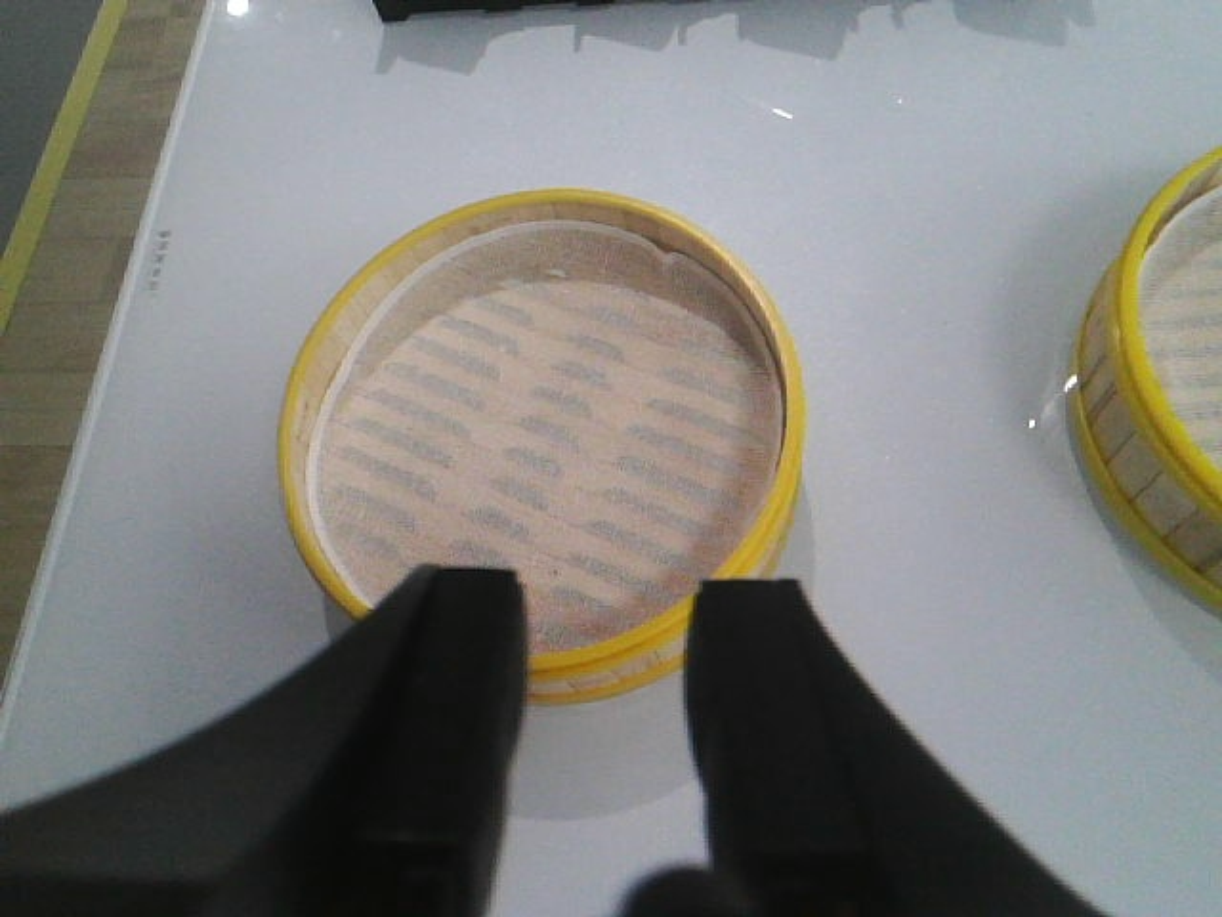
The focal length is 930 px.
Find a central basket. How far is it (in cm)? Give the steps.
Pixel: (548, 390)
Endpoints: (318, 322), (781, 541)
Span in pixels = sqrt((781 - 318)**2 + (541 - 322)**2) = 512 px
Real span ~ 23.1 cm
Distance = focal length * real span / span in pixels = 930 * 23.1 / 512 = 42.0 cm
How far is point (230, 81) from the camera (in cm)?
58.7
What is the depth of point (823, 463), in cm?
43.3
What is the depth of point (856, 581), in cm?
40.5
